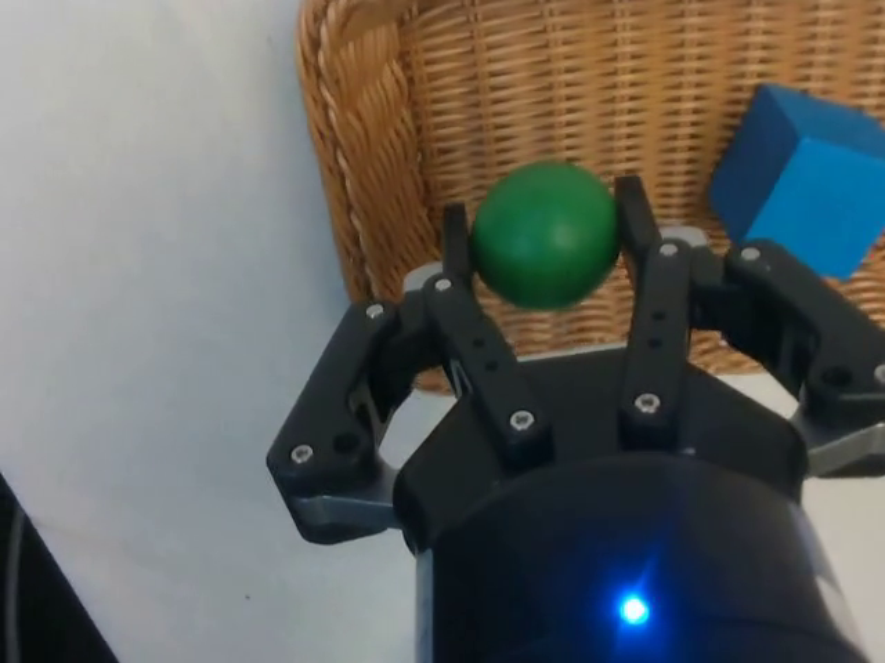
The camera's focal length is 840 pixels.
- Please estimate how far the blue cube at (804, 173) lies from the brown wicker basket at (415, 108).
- 0.151 meters
